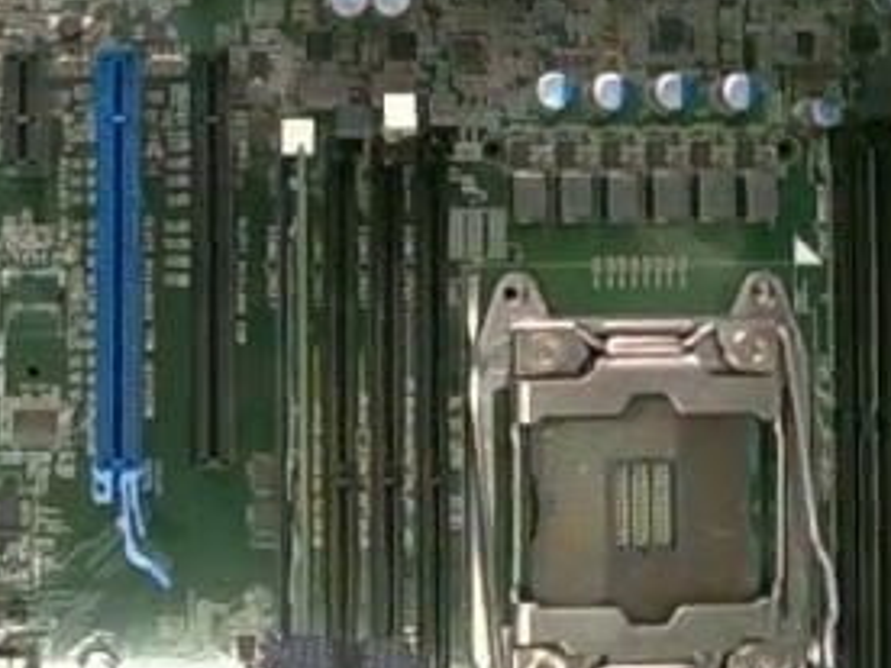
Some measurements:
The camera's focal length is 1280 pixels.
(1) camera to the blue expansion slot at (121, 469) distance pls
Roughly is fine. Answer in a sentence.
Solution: The blue expansion slot at (121, 469) sits about 11 inches away.
